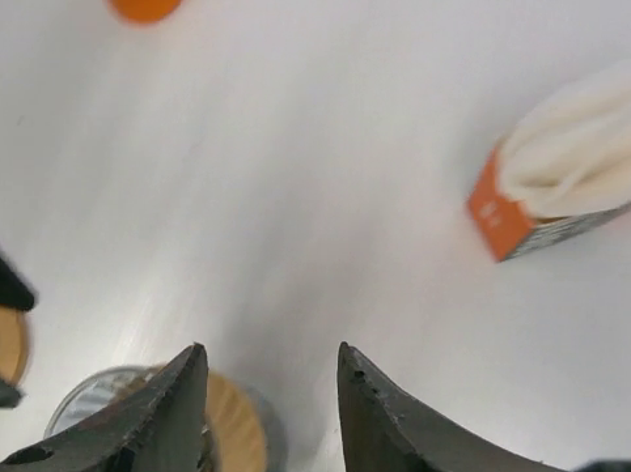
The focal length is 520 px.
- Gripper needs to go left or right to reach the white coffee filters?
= right
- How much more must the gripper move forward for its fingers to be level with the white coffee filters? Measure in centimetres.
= 15.6
